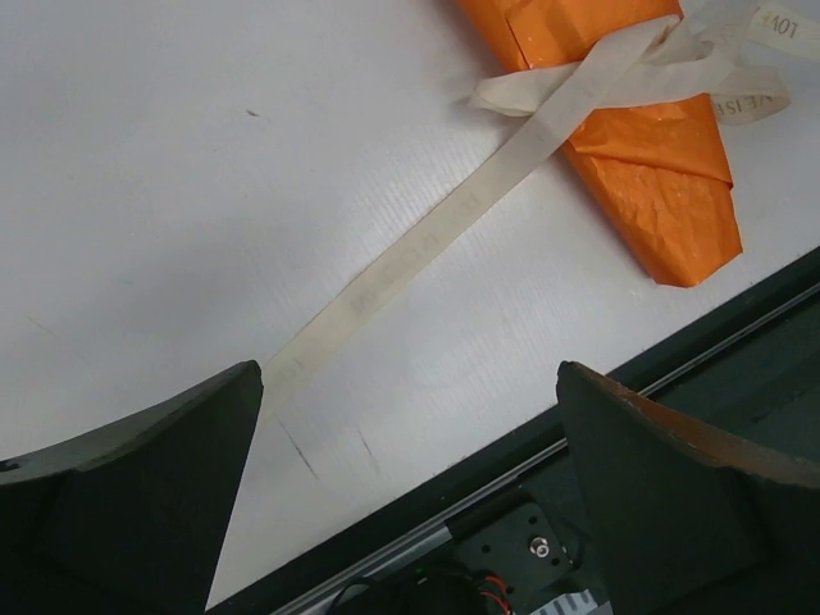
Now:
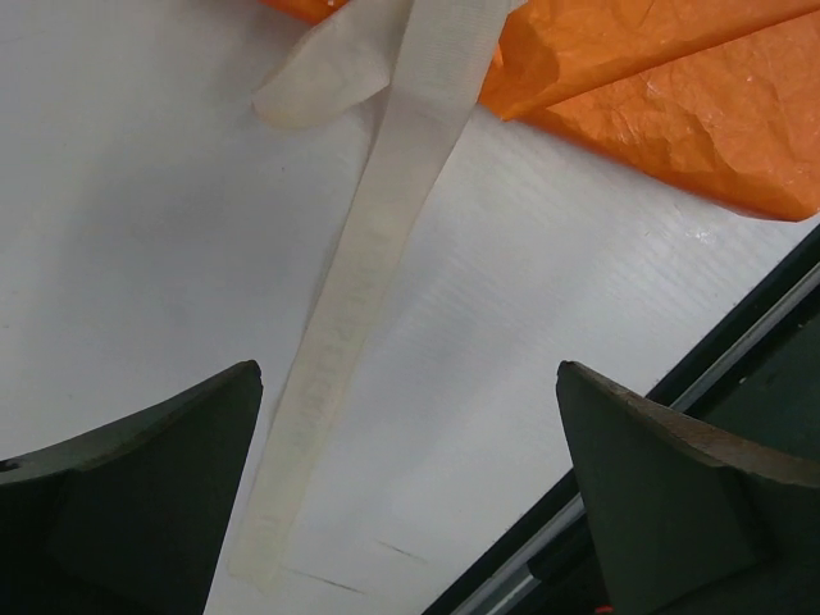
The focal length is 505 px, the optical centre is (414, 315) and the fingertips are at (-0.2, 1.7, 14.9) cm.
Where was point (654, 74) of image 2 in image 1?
[641, 170]
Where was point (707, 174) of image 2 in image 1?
[650, 235]
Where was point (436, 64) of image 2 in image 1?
[559, 113]
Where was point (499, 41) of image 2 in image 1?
[586, 118]
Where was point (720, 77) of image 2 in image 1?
[668, 188]
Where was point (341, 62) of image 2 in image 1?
[521, 88]
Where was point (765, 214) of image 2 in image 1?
[671, 278]
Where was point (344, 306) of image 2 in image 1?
[438, 226]
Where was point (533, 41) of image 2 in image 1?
[600, 124]
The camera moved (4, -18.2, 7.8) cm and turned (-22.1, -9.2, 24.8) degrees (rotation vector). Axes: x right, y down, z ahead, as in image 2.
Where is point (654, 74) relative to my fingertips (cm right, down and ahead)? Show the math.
Same point in image 1: (641, 170)
Lens distortion: small
Corrected for the turn = (641, 170) rotated by (22.1, 9.2, -24.8) degrees = (659, -253)
Disparity in y = -253 − 74 = -327 px
Pixels from centre = -253 − 315 = -568 px
Depth = (focal length × move down − pixels from centre × move ahead) / disparity = (505 × (-18.2) − (-568) × 7.8) / (-327) = (-9191 − (-4430.4)) / (-327) = -4760.6 / (-327) = 14.6 cm
Right of the camera = (x − centre x) × depth / focal length = (654 − 414) × 14.6 / 505 = 6.9 cm
Down from the camera = (y − centre y) × depth / focal length = (74 − 315) × 14.6 / 505 = -7.0 cm
From the fingertips = (right, down, depth) − fingertips = (6.9, -7.0, 14.6) − (-0.2, 1.7, 14.9) = (7.1, -8.7, -0.3) cm
Is that point where the fingertips would close? no
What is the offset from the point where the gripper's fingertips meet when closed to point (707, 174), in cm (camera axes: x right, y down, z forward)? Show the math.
Same point in image 1: (650, 235)
Lens distortion: small
Corrected for the turn = (650, 235) rotated by (22.1, 9.2, -24.8) degrees = (695, -157)
Disparity in y = -157 − 174 = -331 px
Pixels from centre = -157 − 315 = -472 px
Depth = (focal length × move down − pixels from centre × move ahead) / disparity = (505 × (-18.2) − (-472) × 7.8) / (-331) = (-9191 − (-3681.6)) / (-331) = -5509.4 / (-331) = 16.6 cm
Right of the camera ≈ 9.8 cm
Down from the camera ≈ -4.7 cm
From the fingertips = (right, down, depth) − fingertips = (9.8, -4.7, 16.6) − (-0.2, 1.7, 14.9) = (10.0, -6.4, 1.7) cm
Is that point where the fingertips would close? no
